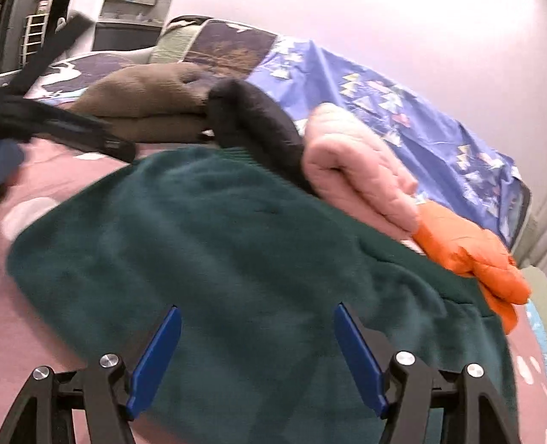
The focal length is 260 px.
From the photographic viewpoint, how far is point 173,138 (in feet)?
1.317

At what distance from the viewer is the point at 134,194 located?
0.198m

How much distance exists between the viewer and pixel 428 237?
43.2cm

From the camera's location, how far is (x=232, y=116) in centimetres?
35.9

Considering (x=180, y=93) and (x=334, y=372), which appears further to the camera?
(x=180, y=93)

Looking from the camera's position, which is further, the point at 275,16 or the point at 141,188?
the point at 275,16

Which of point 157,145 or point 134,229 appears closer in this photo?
point 134,229

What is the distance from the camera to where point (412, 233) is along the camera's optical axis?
15.04 inches

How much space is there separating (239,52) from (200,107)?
0.993m

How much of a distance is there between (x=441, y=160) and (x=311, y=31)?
0.887 meters

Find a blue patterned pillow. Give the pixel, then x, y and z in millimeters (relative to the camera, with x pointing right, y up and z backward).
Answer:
(399, 107), at (550, 503, -970)

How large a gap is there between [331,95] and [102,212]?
1070 mm

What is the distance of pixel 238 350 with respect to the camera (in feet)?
0.446

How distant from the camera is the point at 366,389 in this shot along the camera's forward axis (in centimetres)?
7.0

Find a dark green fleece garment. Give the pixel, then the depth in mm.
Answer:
(246, 256), 177 mm

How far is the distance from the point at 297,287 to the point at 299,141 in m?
0.275

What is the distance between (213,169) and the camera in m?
0.242

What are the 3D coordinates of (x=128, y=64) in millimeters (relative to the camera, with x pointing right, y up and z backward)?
(-554, 634, -777)

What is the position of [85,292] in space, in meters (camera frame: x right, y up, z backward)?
(-0.124, -0.045, -0.136)
